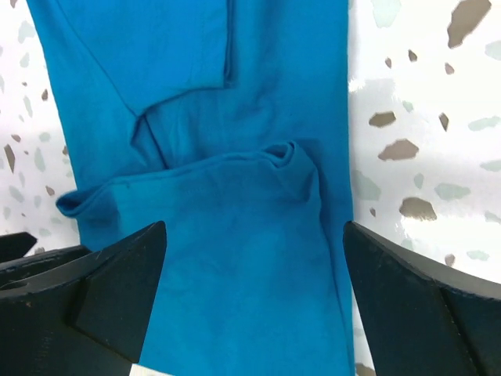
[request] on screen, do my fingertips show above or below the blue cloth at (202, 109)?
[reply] below
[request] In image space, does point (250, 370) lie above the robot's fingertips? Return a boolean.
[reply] false
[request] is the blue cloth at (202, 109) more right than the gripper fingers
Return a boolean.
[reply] false
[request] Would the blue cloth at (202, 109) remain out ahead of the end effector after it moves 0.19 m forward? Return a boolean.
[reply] false
